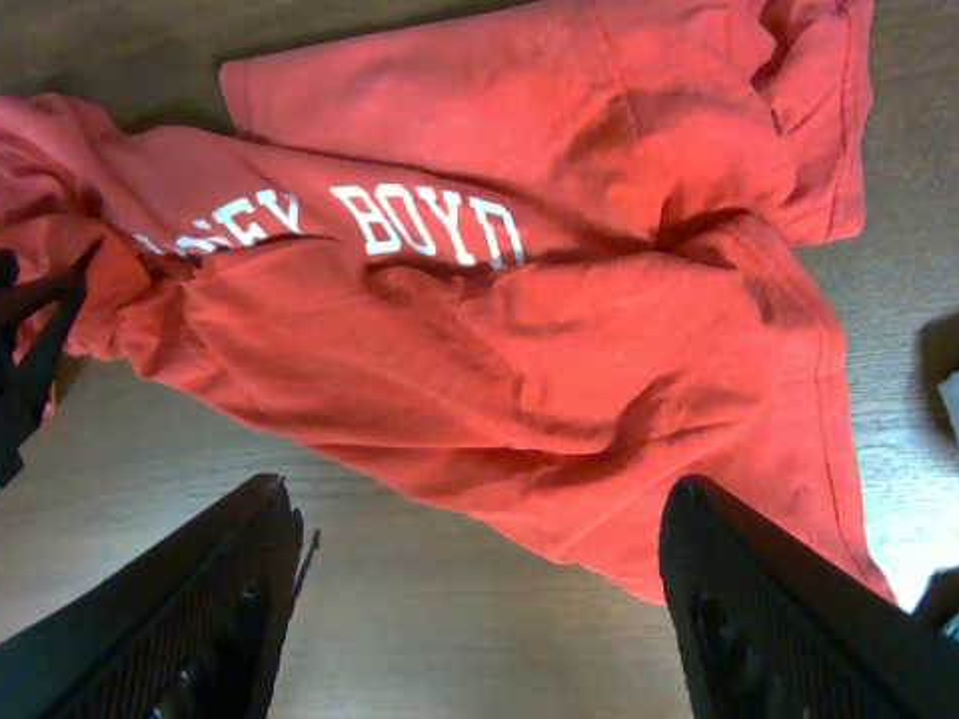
remaining stroke from fingertips to the orange garment seen at (x=464, y=278)	24 cm.
